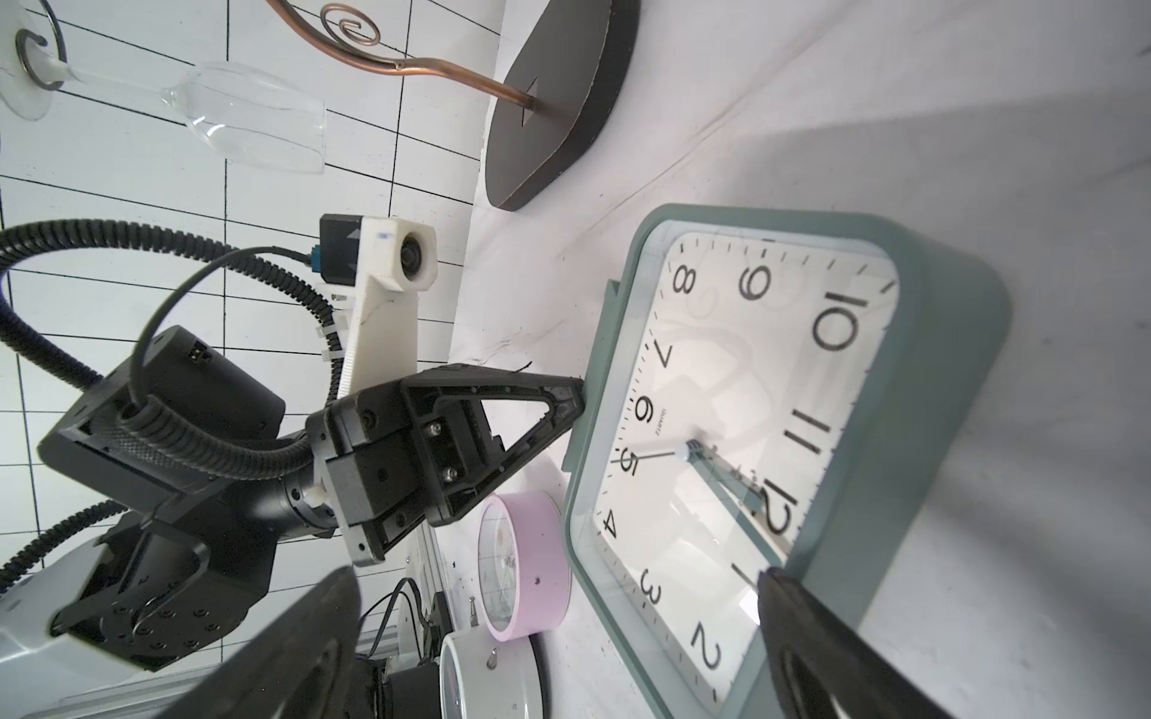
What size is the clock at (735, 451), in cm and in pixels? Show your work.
Actual size ≈ 14.2 cm
Edges: (627, 665), (855, 214)
Size in pixels = √((855 − 627)² + (665 − 214)²) = 505 px
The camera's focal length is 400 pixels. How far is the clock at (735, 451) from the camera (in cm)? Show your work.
Depth = focal length × actual size ÷ size in pixels = 400 × 14.2 ÷ 505 = 11.2 cm
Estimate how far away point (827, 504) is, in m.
0.089
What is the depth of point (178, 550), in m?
0.199
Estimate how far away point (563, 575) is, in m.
0.249
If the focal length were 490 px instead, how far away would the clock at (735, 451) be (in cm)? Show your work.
Depth = focal length × actual size ÷ size in pixels = 490 × 14.2 ÷ 505 = 13.8 cm
